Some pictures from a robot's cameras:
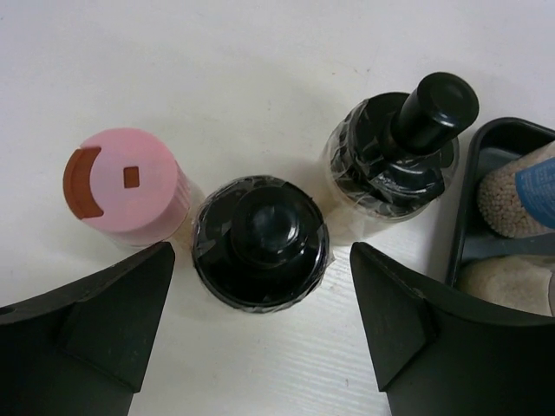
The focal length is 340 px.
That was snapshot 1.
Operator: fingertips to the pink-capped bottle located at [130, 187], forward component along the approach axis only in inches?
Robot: 0.5 inches
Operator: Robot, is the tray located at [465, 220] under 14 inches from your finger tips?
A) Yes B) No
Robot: A)
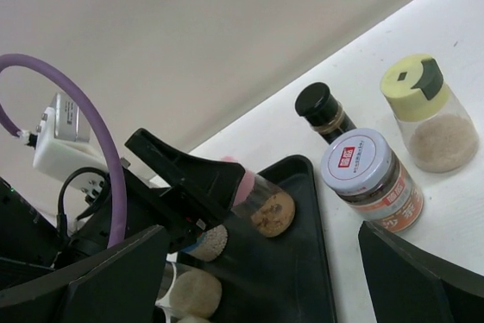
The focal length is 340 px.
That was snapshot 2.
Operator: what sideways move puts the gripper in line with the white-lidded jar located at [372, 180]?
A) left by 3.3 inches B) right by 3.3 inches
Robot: B)
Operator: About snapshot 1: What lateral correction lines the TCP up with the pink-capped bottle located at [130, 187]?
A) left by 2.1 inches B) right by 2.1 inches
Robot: A)
